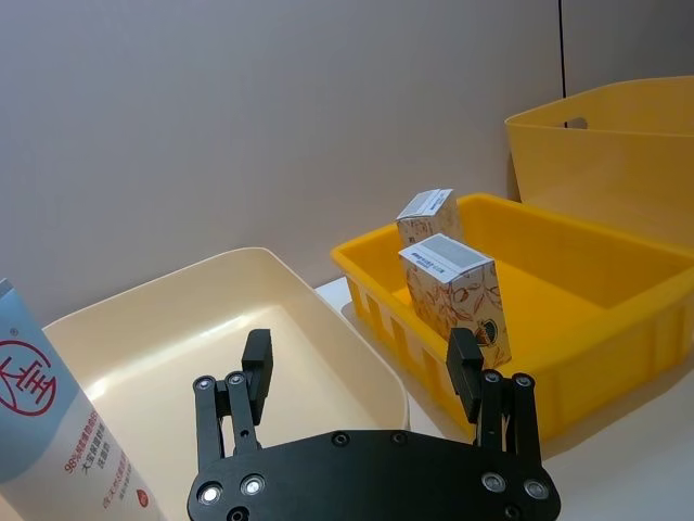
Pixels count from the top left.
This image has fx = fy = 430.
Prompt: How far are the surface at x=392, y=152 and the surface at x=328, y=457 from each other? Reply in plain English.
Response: That's roughly 42.2cm.

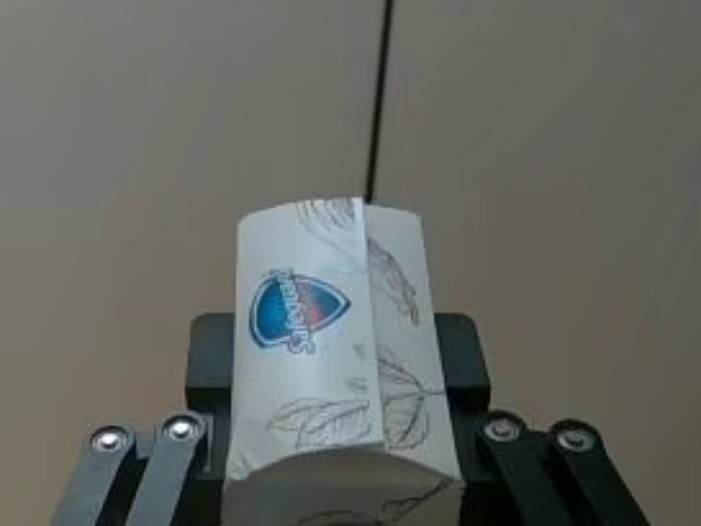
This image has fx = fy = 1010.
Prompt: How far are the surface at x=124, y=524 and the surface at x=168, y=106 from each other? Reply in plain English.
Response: That's roughly 29.8cm.

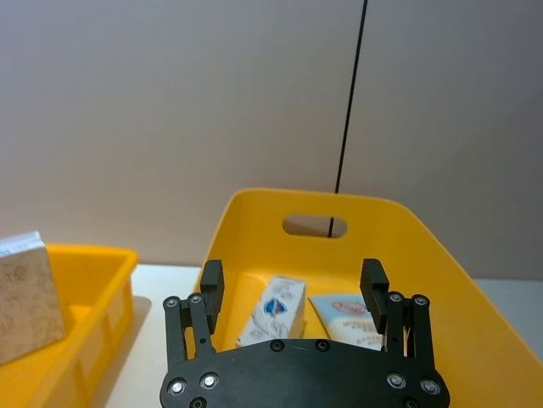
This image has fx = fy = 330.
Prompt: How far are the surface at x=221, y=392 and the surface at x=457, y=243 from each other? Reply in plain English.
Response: That's roughly 43.3cm.

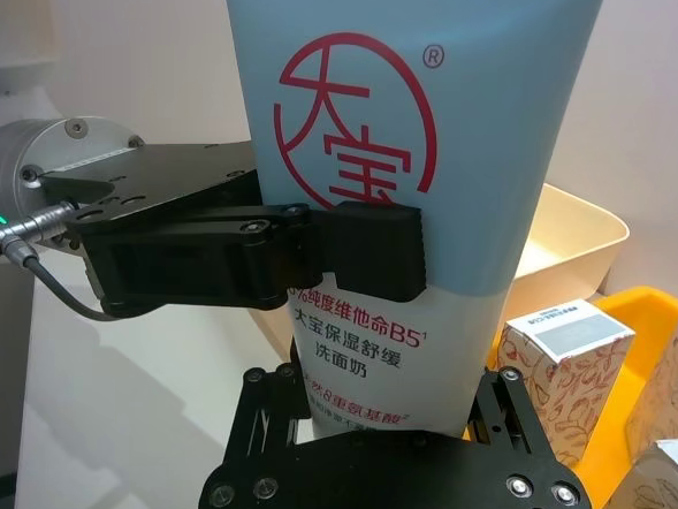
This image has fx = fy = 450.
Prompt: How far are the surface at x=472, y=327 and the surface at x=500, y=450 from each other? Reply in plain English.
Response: That's roughly 3.9cm.

